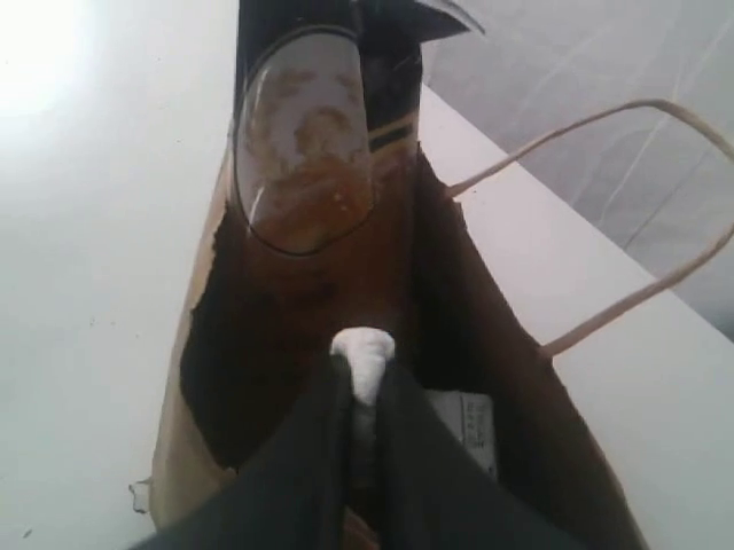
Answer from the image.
Give an estimate of the distance between the white carton near <465, 418> and the spot at <138, 347>. (in centimetres) Answer: Roughly 28.7 cm.
Determine whether the bag near <189, 457> is positioned farther from the camera than the spot at <162, 378>. Return a boolean. Answer: False
For this image, determine the depth of the spot at <590, 335>. (in centimetres) Answer: Roughly 49.6 cm.
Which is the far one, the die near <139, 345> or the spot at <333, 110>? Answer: Not in frame.
